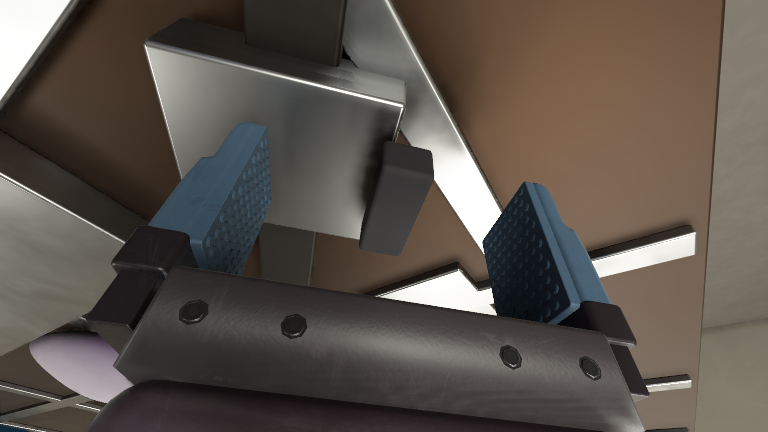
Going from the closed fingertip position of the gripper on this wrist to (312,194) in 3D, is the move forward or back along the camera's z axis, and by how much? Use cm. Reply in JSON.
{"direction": "forward", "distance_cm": 1.9}

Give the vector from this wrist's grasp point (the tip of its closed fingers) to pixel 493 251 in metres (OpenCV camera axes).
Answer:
(0.043, 0.025, 0.005)

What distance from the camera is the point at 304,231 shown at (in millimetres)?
193

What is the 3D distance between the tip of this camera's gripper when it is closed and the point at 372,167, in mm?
14

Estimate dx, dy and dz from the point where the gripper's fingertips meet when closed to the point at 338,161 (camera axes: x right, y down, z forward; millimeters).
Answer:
(-21, -13, 5)

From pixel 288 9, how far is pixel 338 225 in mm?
93

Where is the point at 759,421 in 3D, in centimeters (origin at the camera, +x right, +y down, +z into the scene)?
(190.2, 104.1, 164.8)

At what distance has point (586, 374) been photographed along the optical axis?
0.218ft

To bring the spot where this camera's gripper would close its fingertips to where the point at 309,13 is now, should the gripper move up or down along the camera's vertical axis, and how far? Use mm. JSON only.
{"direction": "up", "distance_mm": 60}

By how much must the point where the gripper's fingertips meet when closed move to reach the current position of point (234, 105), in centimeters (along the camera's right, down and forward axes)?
(-5.8, -3.1, -1.1)

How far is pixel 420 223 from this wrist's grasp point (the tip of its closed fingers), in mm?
74

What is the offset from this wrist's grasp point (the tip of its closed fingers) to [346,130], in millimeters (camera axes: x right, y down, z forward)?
(-17, -23, -6)

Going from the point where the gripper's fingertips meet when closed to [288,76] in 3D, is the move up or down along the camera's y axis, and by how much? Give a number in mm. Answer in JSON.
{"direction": "up", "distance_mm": 38}

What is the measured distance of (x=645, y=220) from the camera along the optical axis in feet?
0.62

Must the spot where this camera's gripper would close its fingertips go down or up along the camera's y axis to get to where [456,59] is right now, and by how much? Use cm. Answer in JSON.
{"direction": "up", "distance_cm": 5.3}

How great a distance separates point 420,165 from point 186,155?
9.9 cm

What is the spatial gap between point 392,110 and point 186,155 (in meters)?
0.09

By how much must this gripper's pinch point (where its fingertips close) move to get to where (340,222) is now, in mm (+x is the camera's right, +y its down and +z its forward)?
(-24, 13, 31)

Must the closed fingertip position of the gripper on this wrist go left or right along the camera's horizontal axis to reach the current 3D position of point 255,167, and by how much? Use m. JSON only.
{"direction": "left", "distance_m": 0.044}

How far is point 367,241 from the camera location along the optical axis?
0.471 feet
